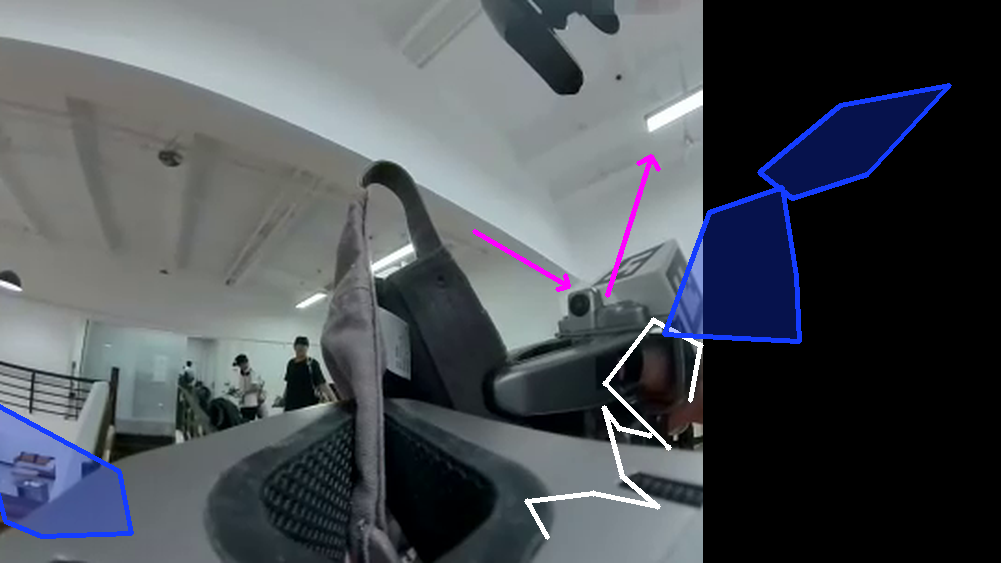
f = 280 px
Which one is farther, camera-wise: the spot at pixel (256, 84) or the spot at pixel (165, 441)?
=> The spot at pixel (165, 441).
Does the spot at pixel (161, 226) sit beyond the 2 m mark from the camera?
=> Yes.
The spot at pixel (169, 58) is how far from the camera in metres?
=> Approx. 0.80 m.
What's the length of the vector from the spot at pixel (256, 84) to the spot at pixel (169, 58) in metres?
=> Approx. 0.37 m.
